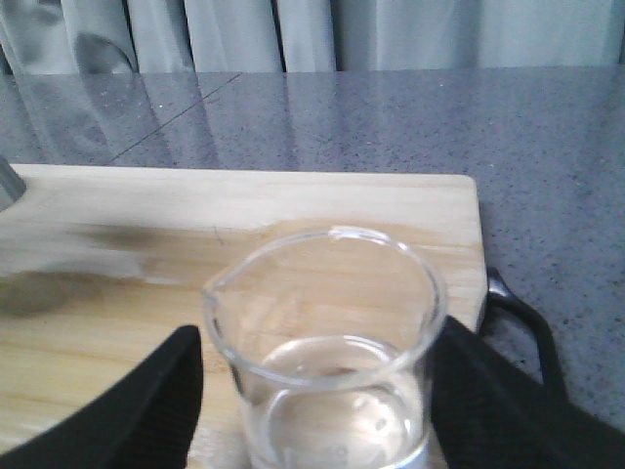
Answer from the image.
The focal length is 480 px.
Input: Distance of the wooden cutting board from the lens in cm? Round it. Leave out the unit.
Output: 22
